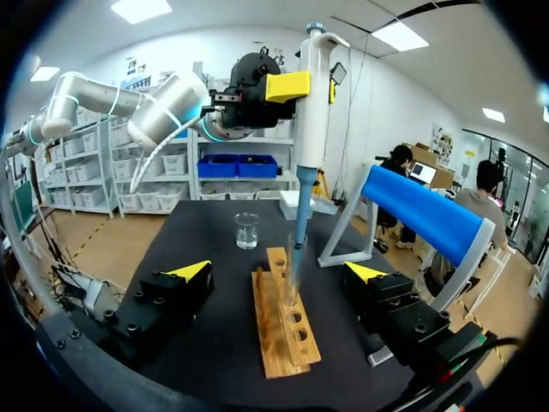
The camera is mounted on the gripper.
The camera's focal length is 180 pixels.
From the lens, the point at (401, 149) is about 1.44 meters away.
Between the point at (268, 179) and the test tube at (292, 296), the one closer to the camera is the test tube at (292, 296).
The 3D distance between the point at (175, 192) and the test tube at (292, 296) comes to 2.07 meters.
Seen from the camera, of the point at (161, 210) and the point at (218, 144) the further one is the point at (218, 144).
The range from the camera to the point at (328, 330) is 0.27 meters.
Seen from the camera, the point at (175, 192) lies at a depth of 1.88 meters.
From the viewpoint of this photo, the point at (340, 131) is 2.41 meters away.
